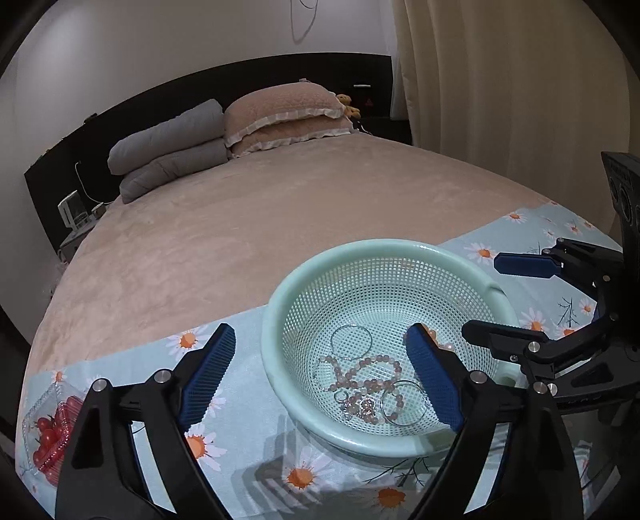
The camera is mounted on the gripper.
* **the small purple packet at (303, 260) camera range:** Not in frame.
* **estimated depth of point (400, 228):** 40.6 cm.
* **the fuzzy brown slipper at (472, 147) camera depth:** Not found.
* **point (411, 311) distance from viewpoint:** 26.7 cm.
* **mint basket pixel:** (280, 304)
